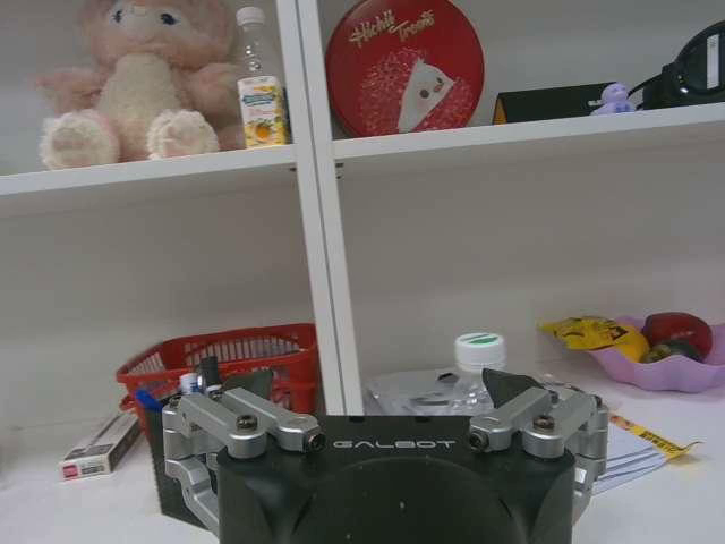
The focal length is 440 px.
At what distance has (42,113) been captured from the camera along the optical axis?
0.64 meters

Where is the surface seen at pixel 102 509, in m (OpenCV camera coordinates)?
(-0.260, 0.240, 0.451)

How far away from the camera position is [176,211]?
666 millimetres

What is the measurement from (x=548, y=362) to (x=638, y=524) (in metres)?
0.38

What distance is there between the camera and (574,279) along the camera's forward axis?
28.10 inches

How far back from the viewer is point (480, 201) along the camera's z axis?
69.0cm

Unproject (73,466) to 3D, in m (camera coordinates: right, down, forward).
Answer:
(-0.334, 0.225, 0.518)

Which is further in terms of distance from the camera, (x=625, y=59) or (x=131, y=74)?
(x=625, y=59)

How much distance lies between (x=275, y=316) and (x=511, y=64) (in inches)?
20.88

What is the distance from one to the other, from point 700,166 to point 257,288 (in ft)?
2.40

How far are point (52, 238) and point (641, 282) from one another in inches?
36.55

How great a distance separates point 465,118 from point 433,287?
0.839 ft

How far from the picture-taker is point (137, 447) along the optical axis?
0.58 metres

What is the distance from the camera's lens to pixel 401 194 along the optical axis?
68.2cm

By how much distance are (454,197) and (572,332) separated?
10.31 inches

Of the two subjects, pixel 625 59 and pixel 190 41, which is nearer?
pixel 190 41

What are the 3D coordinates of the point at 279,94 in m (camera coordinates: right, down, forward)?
(-0.082, -0.192, 0.468)

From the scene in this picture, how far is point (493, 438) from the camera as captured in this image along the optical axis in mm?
124

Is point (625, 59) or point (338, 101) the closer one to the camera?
point (338, 101)

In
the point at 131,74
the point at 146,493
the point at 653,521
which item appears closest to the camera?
the point at 653,521

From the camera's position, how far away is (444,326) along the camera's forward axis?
0.71m

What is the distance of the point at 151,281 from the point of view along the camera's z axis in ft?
2.22

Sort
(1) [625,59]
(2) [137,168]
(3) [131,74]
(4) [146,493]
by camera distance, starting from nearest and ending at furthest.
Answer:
1. (2) [137,168]
2. (4) [146,493]
3. (3) [131,74]
4. (1) [625,59]
